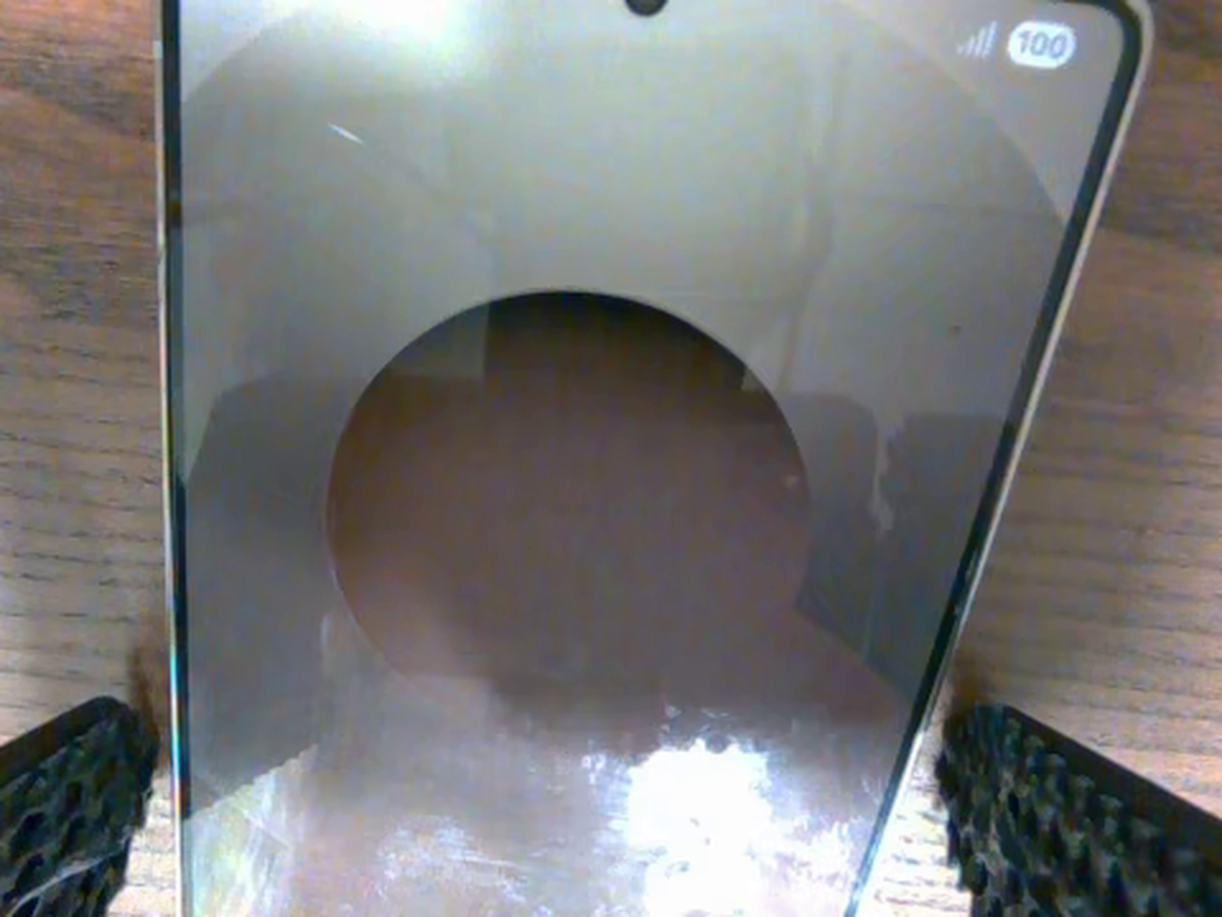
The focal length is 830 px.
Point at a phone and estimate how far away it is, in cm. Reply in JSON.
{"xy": [625, 258], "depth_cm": 7.1}
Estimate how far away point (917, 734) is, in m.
0.090
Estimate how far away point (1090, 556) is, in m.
0.087
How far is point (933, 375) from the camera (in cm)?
7.5
